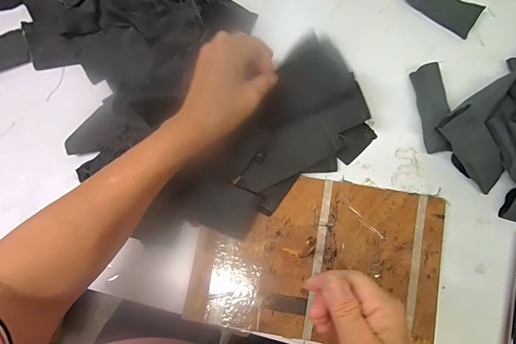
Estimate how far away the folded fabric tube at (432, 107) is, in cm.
39.3
